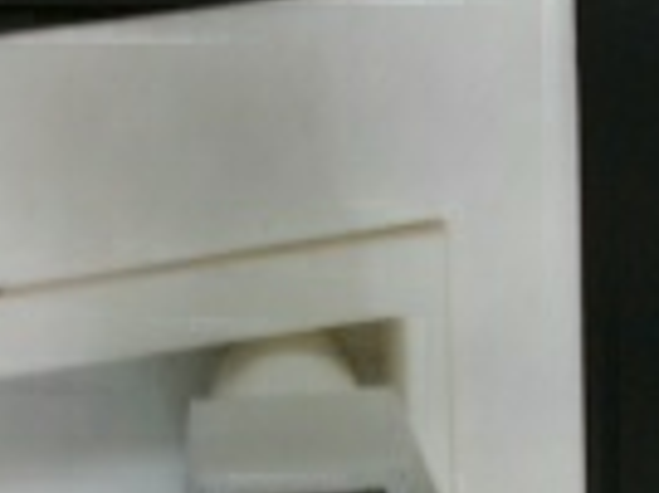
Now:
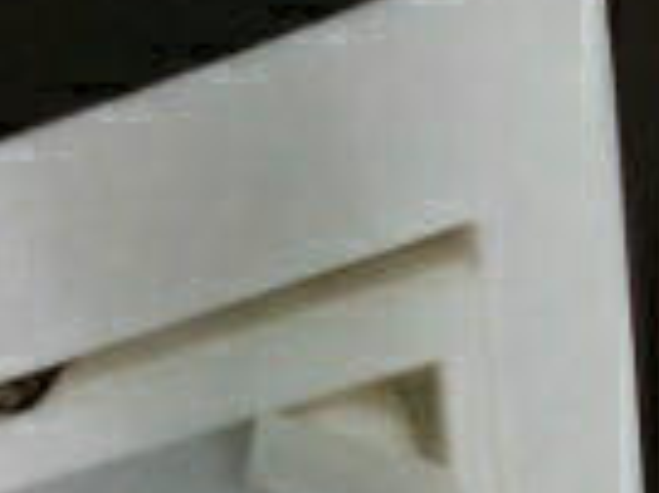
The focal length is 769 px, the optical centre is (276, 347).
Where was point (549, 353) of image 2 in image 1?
[500, 346]
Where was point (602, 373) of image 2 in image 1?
[548, 375]
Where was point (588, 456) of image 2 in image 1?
[529, 453]
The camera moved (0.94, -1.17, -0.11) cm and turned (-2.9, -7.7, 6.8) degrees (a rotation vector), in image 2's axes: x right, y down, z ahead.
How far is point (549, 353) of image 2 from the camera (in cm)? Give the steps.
Same point in image 1: (500, 346)
Lens distortion: small
Corrected for the turn = (500, 346) rotated by (2.9, 7.7, -6.8) degrees = (614, 272)
Shift in y = 272 − 353 = -81 px
Pixels from centre = 272 − 347 = -75 px
Depth = (focal length × move down − pixels from centre × move ahead) ÷ shift = (769 × (-1.17) − (-75) × (-0.11)) ÷ (-81) = (-899.73 − 8.25) ÷ (-81) = -907.98 ÷ (-81) = 11.2 cm
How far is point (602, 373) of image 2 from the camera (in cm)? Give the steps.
Same point in image 1: (548, 375)
Lens distortion: small, but non-square pixels can throw off triangulation
Estimated depth ≈ 11.5 cm
